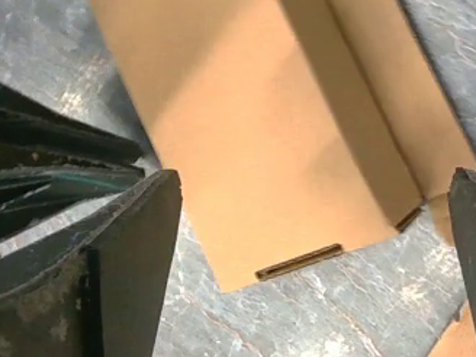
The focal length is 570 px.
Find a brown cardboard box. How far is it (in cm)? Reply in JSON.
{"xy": [276, 73], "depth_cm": 19.0}
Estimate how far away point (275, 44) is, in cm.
18.8
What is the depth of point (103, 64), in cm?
26.3
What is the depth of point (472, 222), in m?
0.131
